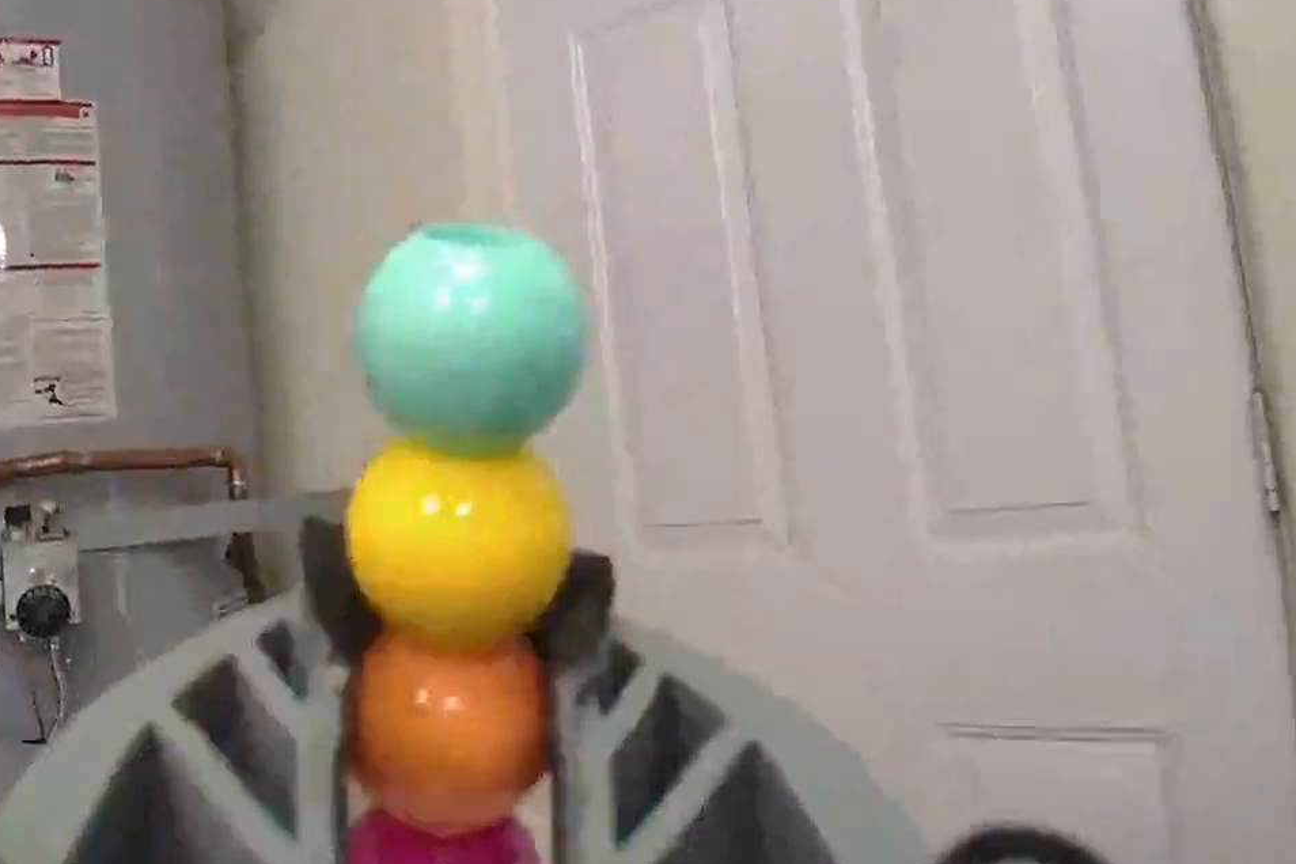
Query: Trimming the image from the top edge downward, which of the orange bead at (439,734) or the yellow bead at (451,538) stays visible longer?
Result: the orange bead
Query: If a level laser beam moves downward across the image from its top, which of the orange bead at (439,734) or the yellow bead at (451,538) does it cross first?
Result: the yellow bead
